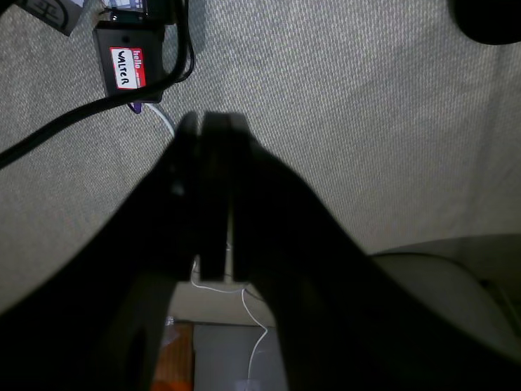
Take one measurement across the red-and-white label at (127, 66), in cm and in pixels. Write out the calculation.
True span ≈ 6.5 cm
Edge pixels: (125, 47), (131, 88)
Span in pixels = √((131 − 125)² + (88 − 47)²) = 41 px
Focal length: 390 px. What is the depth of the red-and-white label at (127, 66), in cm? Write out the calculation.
Depth = focal length × true span ÷ span in pixels = 390 × 6.5 ÷ 41 = 61.8 cm
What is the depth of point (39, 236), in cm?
103.3
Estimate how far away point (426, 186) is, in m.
0.91
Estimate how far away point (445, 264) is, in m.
1.15
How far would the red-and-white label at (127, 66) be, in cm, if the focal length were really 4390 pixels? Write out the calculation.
Depth = focal length × true span ÷ span in pixels = 4390 × 6.5 ÷ 41 = 696.0 cm
